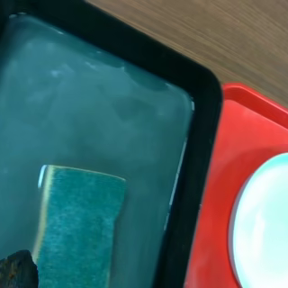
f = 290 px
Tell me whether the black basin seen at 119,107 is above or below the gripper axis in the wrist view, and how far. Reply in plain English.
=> That's 0.003 metres up, gripper frame.
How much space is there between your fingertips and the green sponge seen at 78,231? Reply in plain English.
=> approx 0.131 metres
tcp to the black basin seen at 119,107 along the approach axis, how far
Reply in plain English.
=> Roughly 0.178 metres.
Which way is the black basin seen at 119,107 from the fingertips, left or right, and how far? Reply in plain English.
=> 0.054 metres left.
